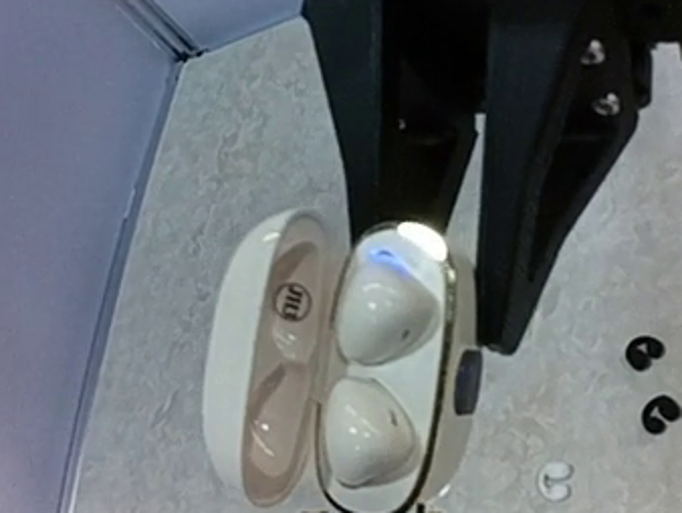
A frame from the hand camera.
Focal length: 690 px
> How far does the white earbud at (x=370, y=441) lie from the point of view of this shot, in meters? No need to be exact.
0.11 m
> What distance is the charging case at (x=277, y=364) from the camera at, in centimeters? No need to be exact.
11 cm
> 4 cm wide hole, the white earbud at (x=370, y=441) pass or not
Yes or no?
yes
